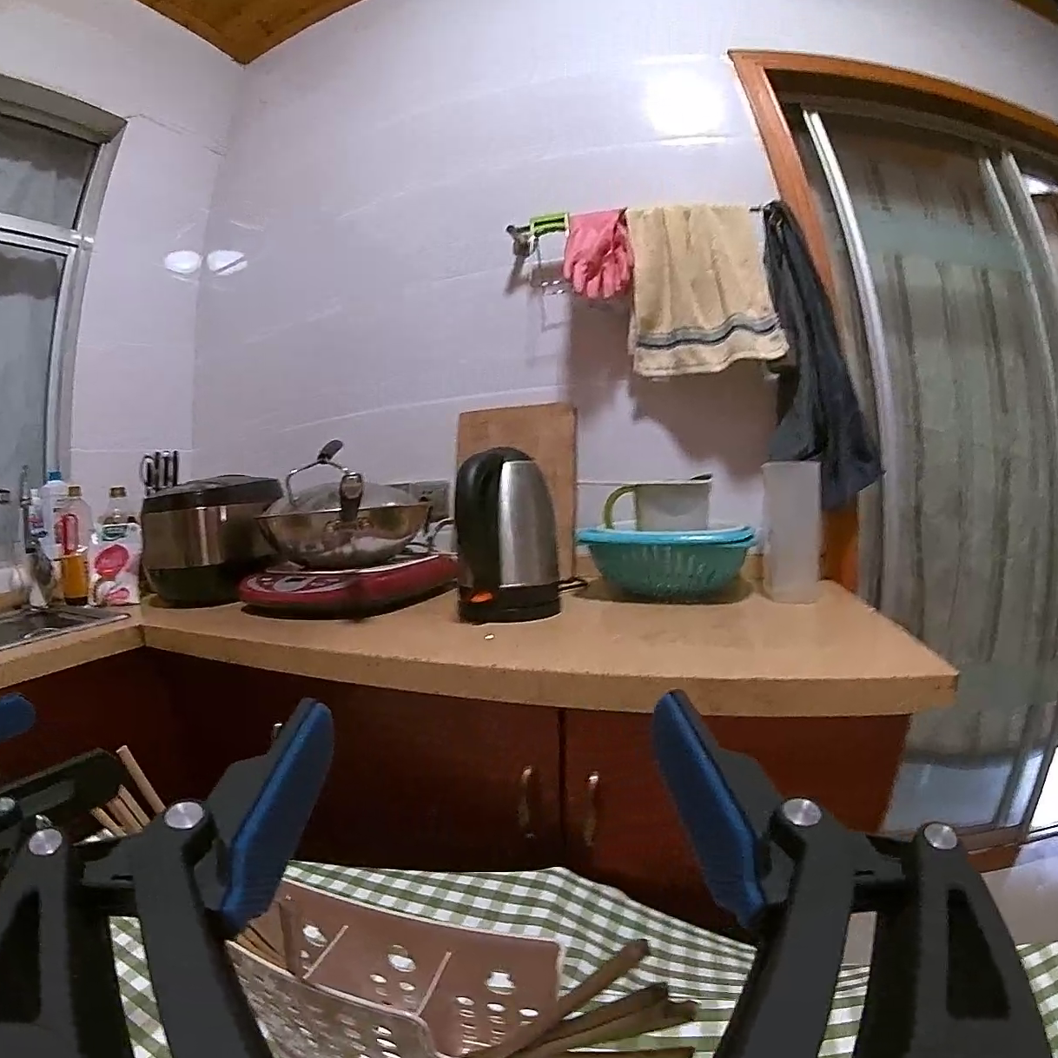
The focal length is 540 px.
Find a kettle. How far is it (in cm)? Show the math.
Position in the image: (504, 513)
Opposite edges: (457, 536), (554, 532)
Apparent size = sqrt((554 - 457)^2 + (536 - 532)^2) = 97 px
Real size ≈ 13.3 cm
Distance from the camera = focal length * real size / apparent size = 540 * 13.3 / 97 = 74.0 cm
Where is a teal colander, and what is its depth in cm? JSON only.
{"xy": [649, 565], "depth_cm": 75.1}
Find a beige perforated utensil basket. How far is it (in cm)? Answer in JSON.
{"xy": [379, 1011], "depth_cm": 16.9}
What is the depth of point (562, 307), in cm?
100.9
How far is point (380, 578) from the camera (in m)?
0.791
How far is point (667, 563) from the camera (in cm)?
73.5
